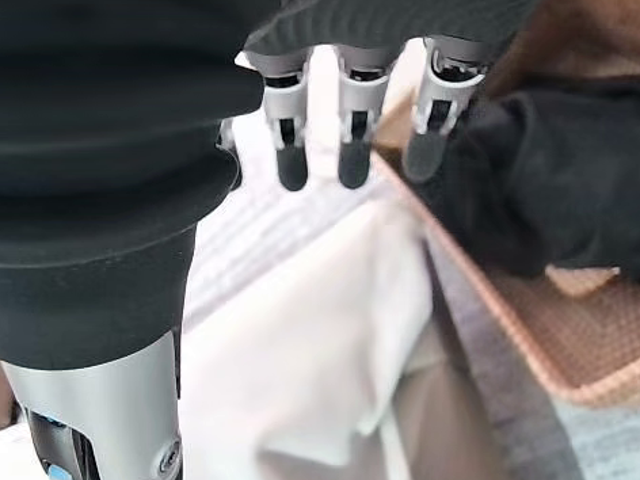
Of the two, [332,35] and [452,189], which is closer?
[332,35]

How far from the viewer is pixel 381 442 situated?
371 millimetres

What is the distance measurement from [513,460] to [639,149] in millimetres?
367

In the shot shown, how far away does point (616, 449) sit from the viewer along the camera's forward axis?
0.46 meters

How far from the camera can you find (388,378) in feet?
1.27

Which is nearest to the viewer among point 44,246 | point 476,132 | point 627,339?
point 44,246

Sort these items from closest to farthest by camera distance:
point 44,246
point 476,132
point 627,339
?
1. point 44,246
2. point 627,339
3. point 476,132

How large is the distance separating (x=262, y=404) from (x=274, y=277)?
17.3cm

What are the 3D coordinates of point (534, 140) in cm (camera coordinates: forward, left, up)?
(43.1, -20.3, 9.2)

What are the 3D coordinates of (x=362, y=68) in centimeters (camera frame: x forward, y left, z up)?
(14.3, -1.3, 5.3)

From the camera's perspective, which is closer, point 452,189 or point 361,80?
point 361,80

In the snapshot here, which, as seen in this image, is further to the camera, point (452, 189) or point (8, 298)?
point (452, 189)

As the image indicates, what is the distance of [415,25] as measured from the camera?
11.0 cm

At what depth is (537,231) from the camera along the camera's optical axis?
0.42 metres

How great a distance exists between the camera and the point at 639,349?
374mm

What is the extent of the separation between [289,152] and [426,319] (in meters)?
0.31

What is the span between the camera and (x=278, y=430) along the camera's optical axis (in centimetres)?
32.0

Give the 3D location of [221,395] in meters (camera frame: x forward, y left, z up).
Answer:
(0.347, 0.084, -0.133)

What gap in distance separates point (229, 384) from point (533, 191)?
0.33 meters

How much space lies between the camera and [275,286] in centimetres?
45.4

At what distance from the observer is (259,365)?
0.36 m

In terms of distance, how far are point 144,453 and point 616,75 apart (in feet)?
1.84
